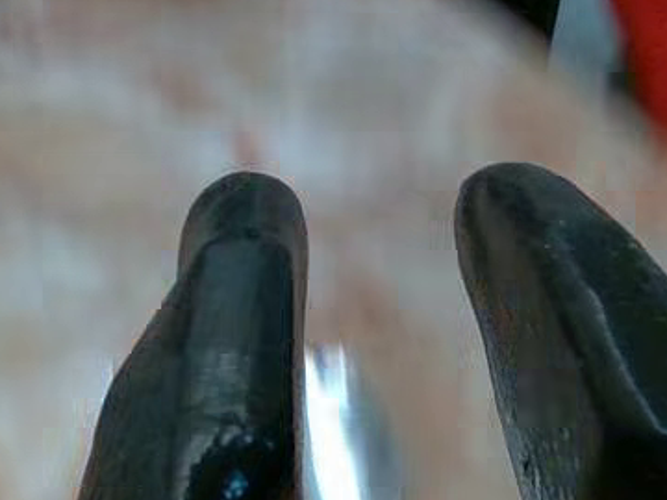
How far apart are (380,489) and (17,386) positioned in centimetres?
11.2

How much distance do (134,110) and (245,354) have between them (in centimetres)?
34.4

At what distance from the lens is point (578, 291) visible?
0.225 feet

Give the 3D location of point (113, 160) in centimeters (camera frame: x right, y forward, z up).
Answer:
(-10.1, 33.8, 4.1)

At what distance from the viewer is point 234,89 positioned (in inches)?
16.23

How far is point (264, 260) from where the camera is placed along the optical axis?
7.4 centimetres

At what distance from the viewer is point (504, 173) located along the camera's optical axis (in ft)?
0.300

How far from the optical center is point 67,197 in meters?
0.306

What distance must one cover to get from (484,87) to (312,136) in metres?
0.118

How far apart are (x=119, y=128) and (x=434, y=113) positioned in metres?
0.162

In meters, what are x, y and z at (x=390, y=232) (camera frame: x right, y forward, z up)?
(0.022, 0.296, 0.007)

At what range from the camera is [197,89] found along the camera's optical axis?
1.345 feet

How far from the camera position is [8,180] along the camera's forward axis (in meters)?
0.315

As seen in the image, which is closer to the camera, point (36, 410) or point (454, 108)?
point (36, 410)

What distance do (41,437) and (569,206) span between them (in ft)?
0.564

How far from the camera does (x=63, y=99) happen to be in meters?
0.392

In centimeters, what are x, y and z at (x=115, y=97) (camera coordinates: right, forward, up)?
(-11.7, 39.5, 8.2)

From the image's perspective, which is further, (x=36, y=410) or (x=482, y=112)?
(x=482, y=112)

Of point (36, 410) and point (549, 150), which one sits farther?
point (549, 150)

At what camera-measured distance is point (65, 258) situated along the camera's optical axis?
272 millimetres

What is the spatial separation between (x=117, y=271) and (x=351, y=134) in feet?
0.498
